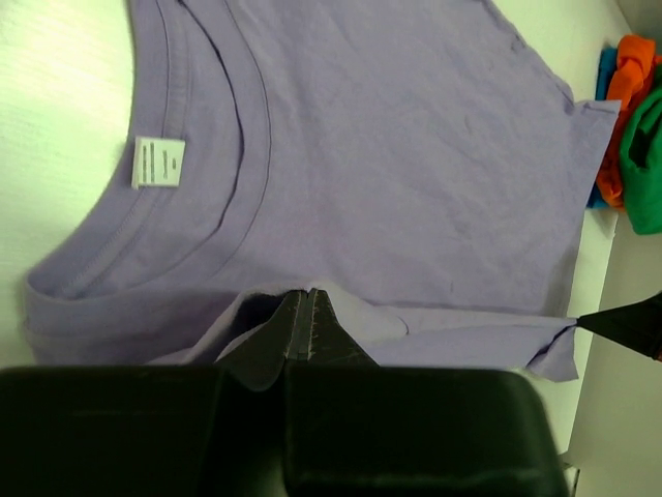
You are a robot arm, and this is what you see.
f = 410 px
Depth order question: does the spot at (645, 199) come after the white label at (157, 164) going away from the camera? Yep
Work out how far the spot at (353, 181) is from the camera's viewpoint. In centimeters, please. About 31 cm
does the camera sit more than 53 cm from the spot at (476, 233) Nope
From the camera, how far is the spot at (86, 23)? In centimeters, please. About 19 cm
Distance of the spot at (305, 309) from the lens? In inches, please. About 5 in
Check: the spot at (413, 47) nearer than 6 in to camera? Nope
